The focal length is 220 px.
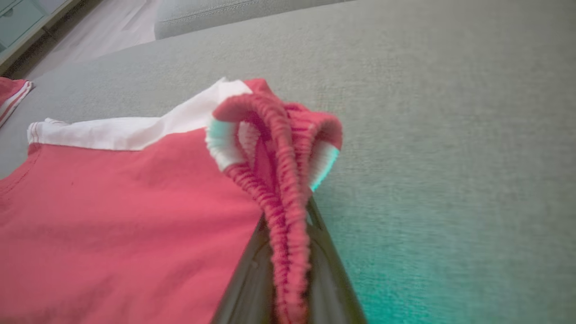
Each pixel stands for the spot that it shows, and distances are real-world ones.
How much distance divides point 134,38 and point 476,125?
5.842ft

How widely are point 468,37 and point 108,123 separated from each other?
0.297 metres

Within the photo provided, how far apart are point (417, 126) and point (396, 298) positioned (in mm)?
98

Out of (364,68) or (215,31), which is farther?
(215,31)

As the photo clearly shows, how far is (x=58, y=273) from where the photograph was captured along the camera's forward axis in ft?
0.432

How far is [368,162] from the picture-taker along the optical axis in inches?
5.11

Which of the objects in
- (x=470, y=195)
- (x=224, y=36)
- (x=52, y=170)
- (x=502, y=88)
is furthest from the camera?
(x=224, y=36)

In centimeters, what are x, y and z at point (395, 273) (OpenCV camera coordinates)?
(5.0, 4.4, 10.3)

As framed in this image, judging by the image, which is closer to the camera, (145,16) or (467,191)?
(467,191)

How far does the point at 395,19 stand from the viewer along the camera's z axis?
198mm

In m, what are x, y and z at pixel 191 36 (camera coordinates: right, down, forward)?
(-0.128, -0.189, 0.286)

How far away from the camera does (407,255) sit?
0.344ft

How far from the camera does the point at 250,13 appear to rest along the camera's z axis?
409 mm

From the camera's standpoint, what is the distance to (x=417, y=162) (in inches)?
4.87

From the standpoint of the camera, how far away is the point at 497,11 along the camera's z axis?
17.9 cm

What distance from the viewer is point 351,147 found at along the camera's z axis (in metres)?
0.137

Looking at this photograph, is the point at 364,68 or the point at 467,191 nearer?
the point at 467,191

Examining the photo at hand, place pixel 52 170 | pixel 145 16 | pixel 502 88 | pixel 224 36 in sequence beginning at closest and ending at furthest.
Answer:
1. pixel 502 88
2. pixel 52 170
3. pixel 224 36
4. pixel 145 16

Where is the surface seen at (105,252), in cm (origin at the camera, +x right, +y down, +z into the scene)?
(-11.3, 4.5, 13.2)

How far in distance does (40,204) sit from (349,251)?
0.776 ft

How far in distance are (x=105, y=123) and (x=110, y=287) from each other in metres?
0.136

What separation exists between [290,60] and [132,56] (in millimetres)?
245

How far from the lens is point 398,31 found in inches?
7.30
